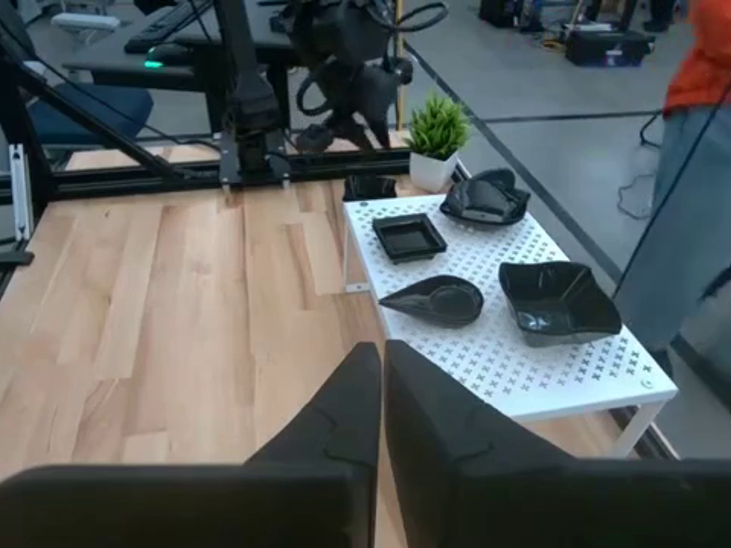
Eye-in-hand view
**Question:** Let me know whether the spot at (11, 457) is farther from the camera than 20 centimetres. True or false?
**Answer:** true

**Question:** Let me know whether the square plate seen at (407, 236) is farther from the camera than 20 centimetres. True or false?
**Answer:** true

**Question:** Let me know whether the spot at (597, 258) is farther from the camera than 100 centimetres. True or false?
**Answer:** true

**Question:** Let me know whether the spot at (238, 25) is farther from the camera than 100 centimetres. True or false?
**Answer:** false

**Question:** Let me know whether the spot at (612, 396) is farther from the camera than 20 centimetres. True or false?
**Answer:** true

**Question:** Let me know whether the spot at (673, 388) is farther from the camera than 22 centimetres. True or false?
**Answer:** true

